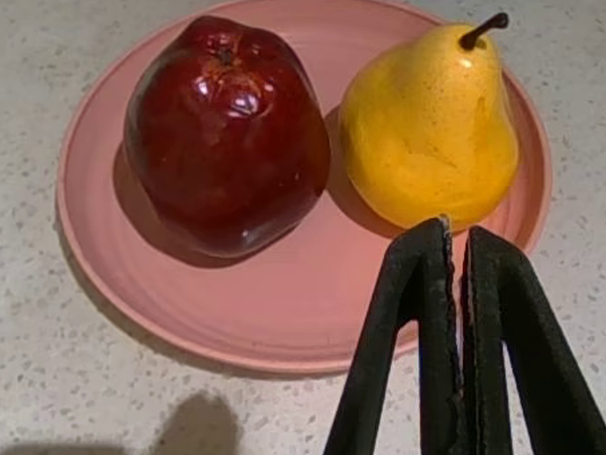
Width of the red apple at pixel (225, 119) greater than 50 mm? Yes.
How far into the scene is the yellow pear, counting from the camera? Looks like 315 mm.
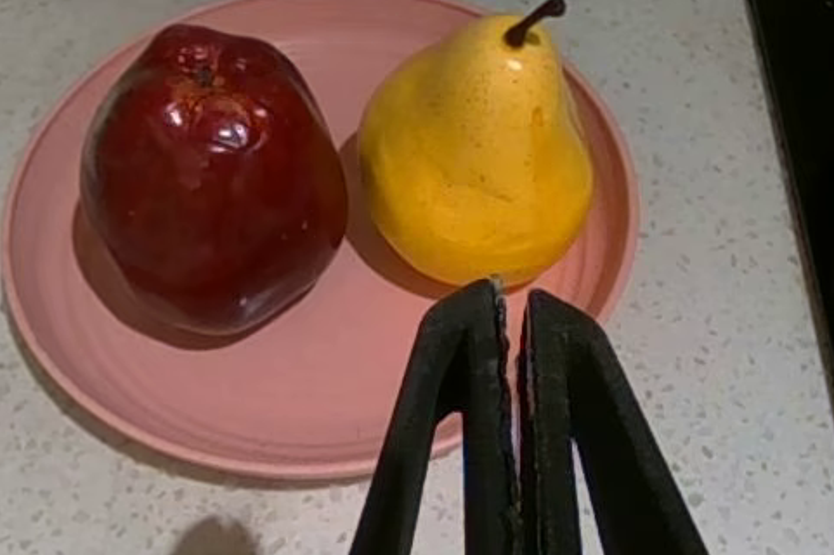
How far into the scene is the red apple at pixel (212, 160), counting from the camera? Looks like 296 mm.
